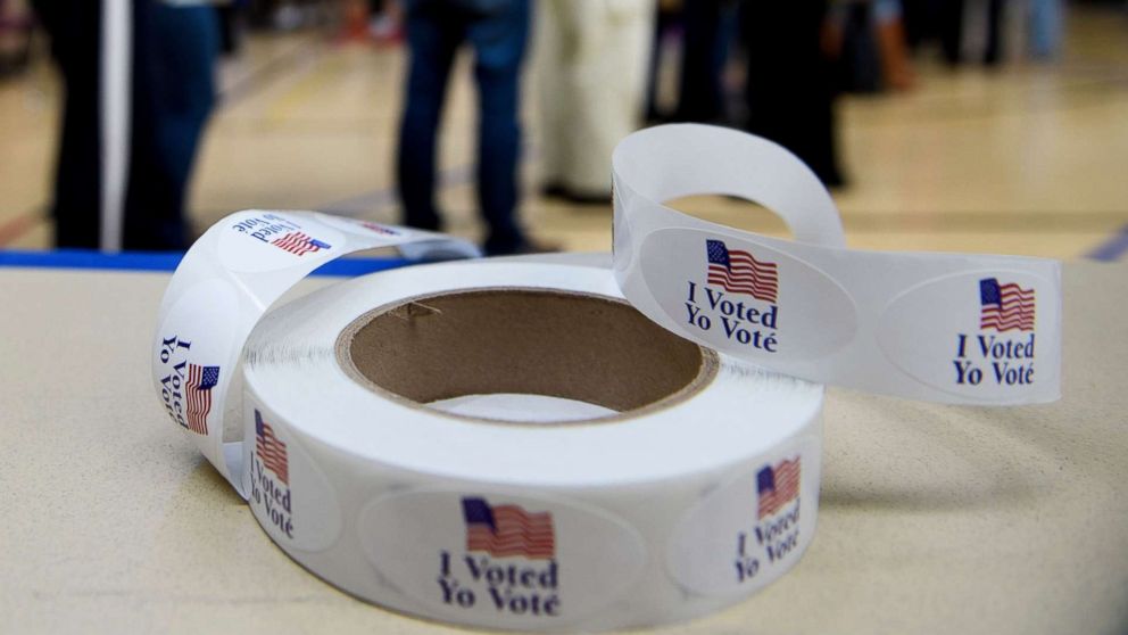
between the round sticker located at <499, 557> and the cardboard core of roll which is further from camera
cardboard core of roll
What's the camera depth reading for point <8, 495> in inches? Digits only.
13.9
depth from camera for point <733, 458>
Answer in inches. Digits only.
12.1
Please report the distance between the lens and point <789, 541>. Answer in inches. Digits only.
12.8
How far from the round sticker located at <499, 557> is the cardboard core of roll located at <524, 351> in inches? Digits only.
4.3
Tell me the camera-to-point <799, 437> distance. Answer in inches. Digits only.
12.7
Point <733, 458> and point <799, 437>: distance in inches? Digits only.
0.7
